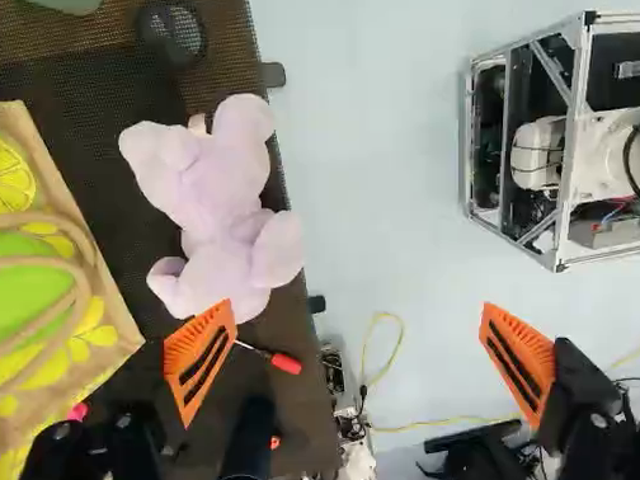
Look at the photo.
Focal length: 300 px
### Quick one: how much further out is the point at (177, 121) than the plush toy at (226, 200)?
Approximately 0.088 m.

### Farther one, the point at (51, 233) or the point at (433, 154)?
The point at (433, 154).

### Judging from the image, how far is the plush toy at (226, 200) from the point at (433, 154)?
Approximately 0.985 m.

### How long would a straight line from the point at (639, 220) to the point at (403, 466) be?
Approximately 1.850 m.

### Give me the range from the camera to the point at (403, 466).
Approximately 1.803 m.

